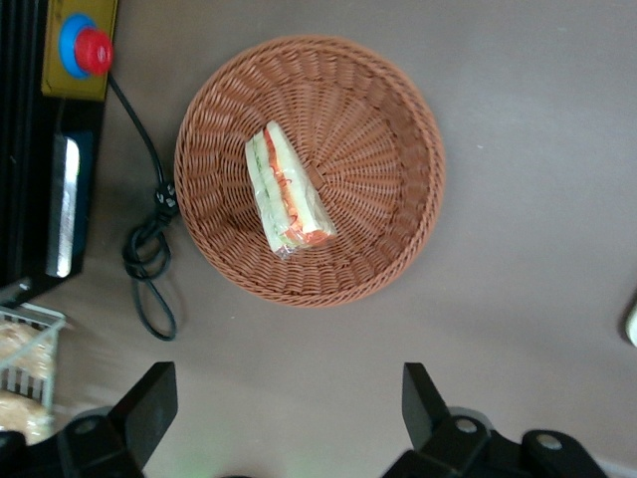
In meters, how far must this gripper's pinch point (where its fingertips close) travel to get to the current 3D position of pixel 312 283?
0.310

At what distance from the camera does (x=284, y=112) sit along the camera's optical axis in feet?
1.423

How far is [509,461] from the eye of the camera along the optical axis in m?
0.097

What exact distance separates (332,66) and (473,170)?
0.203 metres

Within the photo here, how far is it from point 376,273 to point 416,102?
18.9cm

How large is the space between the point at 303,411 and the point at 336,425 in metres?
0.056

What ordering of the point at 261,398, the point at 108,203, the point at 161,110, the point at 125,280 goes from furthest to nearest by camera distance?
1. the point at 261,398
2. the point at 125,280
3. the point at 108,203
4. the point at 161,110

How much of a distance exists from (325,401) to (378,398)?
7.7cm

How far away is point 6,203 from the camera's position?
1.188ft

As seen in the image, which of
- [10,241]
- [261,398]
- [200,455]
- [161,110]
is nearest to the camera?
[10,241]

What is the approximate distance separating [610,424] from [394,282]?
37.9 cm

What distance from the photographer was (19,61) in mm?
327

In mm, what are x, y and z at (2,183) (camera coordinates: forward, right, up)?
(353, -293, 56)

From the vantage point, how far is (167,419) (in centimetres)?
13.7

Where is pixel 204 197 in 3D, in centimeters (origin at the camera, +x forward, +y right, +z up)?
(45.1, -13.6, 5.4)

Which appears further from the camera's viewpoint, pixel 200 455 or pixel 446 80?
pixel 200 455

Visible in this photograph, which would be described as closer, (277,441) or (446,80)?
(446,80)

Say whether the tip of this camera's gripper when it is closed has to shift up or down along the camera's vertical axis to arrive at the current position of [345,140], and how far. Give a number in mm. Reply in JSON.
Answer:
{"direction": "up", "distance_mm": 169}

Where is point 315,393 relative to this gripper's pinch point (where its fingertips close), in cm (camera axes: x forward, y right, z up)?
(40.1, 0.3, -16.7)

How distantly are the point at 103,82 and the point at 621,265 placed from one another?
2.145 ft

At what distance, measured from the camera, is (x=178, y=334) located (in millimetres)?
549

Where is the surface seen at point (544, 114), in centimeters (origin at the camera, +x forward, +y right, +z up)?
(43.4, 25.3, 14.7)

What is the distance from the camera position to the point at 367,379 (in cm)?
55.1

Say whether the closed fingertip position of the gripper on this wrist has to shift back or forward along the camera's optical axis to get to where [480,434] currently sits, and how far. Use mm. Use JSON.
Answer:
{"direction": "back", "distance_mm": 64}

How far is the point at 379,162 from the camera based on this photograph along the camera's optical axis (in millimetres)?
445

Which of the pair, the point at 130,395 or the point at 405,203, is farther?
the point at 405,203

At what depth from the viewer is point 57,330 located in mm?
559
